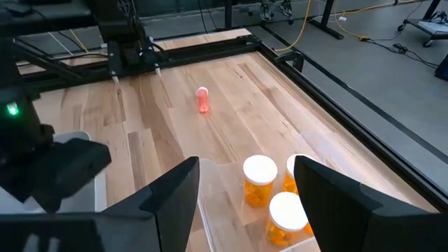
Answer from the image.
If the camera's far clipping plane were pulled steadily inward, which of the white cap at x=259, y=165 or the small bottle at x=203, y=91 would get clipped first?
the small bottle
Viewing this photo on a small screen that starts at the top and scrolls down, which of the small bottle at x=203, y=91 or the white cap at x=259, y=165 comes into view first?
the small bottle
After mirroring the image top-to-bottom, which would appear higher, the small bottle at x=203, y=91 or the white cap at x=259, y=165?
the white cap
